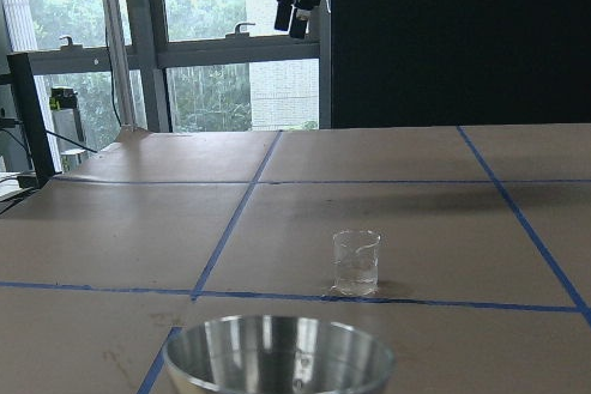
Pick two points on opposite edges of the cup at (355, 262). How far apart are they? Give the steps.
Real size ≈ 4.5 cm
Edges: (335, 262), (377, 262)
Size in the image = 377 - 335 = 42 px
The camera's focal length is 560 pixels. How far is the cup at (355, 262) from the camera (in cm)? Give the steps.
Depth = focal length · real size / size in the image = 560 · 4.5 / 42 = 60.0 cm
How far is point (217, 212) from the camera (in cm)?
87.4
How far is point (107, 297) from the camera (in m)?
0.646
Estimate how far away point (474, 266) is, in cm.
65.0
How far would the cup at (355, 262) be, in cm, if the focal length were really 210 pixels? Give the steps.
Depth = focal length · real size / size in the image = 210 · 4.5 / 42 = 22.5 cm
